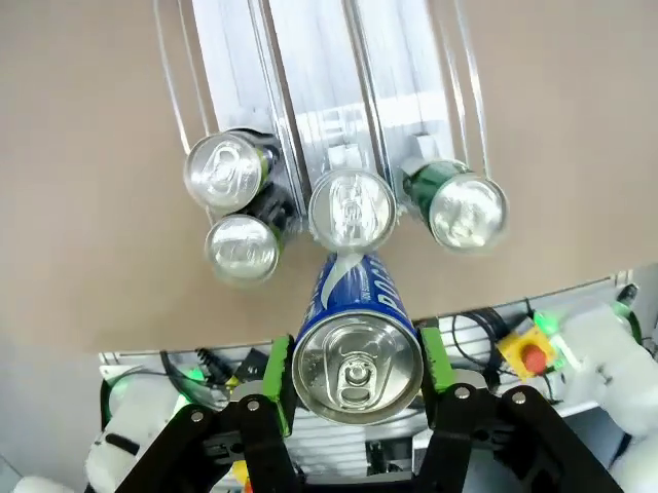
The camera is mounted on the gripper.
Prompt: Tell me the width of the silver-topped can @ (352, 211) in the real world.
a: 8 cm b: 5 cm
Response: b

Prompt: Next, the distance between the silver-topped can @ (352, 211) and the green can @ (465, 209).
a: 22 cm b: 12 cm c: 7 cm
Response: c

